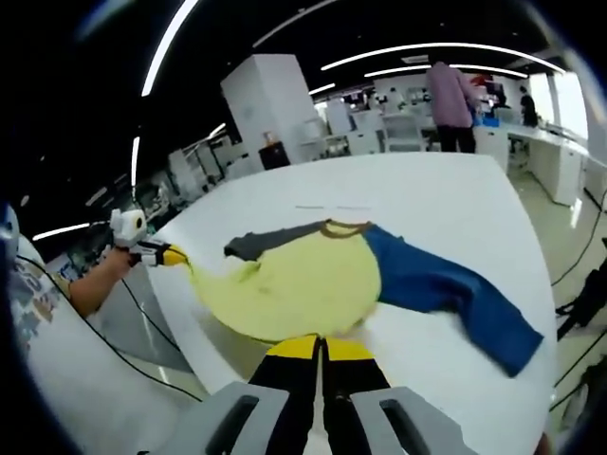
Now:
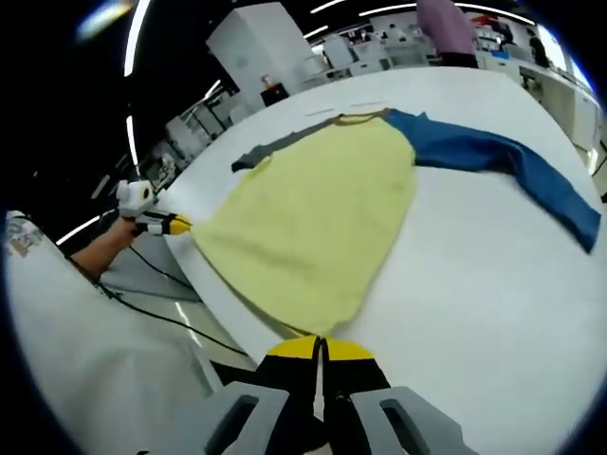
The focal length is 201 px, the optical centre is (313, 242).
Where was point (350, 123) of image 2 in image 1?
[334, 235]
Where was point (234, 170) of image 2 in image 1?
[226, 254]
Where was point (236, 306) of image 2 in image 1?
hidden
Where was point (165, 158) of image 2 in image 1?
[161, 189]
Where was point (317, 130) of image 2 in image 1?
[305, 234]
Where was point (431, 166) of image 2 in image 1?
[391, 304]
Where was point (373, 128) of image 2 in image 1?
[353, 246]
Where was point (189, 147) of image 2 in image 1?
[185, 184]
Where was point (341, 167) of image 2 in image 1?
[319, 291]
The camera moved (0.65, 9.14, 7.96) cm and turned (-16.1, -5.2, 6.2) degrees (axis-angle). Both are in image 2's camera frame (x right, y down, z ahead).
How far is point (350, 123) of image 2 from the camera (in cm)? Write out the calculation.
Same point in image 1: (334, 235)
Lens distortion: too large to triangulate
Depth by eye ≈ 36.2 cm
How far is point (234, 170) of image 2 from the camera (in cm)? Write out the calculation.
Same point in image 1: (226, 254)
Lens distortion: too large to triangulate
Depth by eye ≈ 51.1 cm
